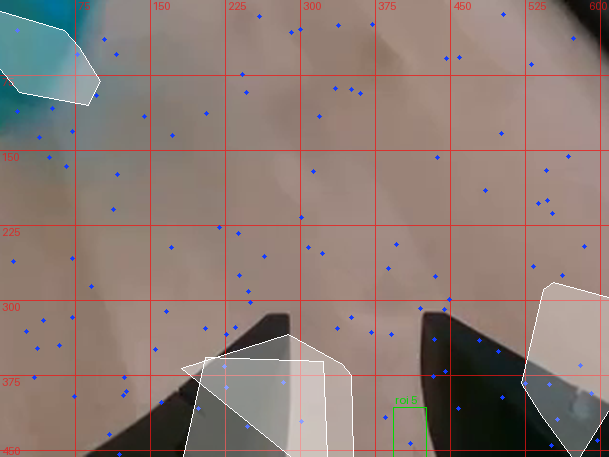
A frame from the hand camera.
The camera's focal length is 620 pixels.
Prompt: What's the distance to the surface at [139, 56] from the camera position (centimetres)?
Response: 33.7 cm or so.

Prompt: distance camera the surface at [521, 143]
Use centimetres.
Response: The camera is 32.2 cm from the surface at [521, 143].

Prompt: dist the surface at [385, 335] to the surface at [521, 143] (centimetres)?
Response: About 12.9 cm apart.

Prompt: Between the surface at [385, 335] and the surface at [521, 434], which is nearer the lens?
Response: That would be the surface at [521, 434].

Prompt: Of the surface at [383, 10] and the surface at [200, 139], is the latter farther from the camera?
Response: No

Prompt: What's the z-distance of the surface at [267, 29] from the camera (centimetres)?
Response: 35.1 cm.

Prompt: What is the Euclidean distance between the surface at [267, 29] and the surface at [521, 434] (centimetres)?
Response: It's about 31.6 cm.

